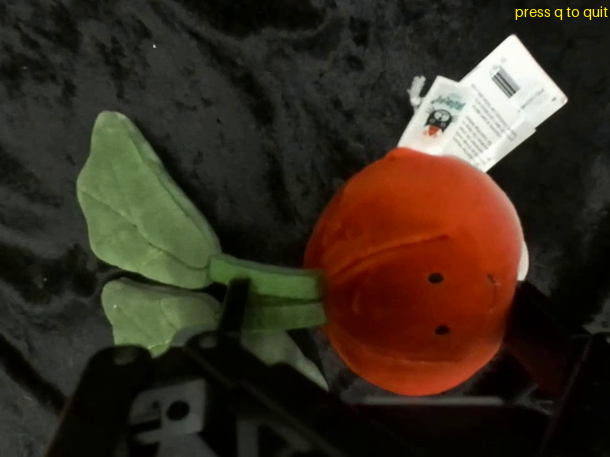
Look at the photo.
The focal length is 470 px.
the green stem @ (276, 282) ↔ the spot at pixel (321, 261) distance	1.7 centimeters
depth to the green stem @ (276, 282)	15.5 centimeters
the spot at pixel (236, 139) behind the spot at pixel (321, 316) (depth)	3.0 centimeters
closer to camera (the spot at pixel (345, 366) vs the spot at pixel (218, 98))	the spot at pixel (218, 98)
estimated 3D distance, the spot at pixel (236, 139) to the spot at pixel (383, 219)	7.5 centimeters
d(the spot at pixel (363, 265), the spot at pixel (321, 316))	2.6 centimeters
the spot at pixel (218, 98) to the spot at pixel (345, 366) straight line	13.3 centimeters
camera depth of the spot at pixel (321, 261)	15.9 centimeters
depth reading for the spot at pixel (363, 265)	14.5 centimeters
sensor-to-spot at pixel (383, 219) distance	14.5 centimeters
